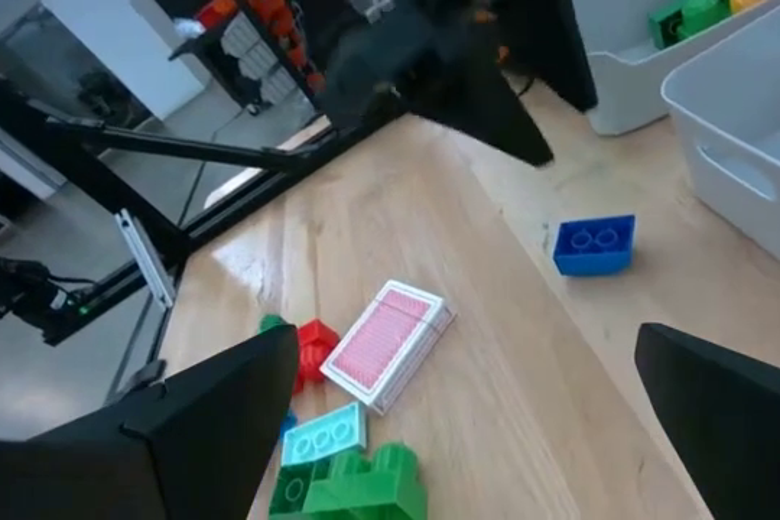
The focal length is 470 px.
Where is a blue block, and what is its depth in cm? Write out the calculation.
Position in the image: (594, 250)
Opposite edges: (555, 245), (631, 245)
Apparent size = 631 - 555 = 76 px
Actual size ~ 4.7 cm
Distance from the camera = focal length * actual size / apparent size = 470 * 4.7 / 76 = 29.1 cm
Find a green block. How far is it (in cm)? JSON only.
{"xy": [371, 490], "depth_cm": 24.9}
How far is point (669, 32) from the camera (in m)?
0.405
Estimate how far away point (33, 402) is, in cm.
269.7
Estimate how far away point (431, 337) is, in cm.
33.2
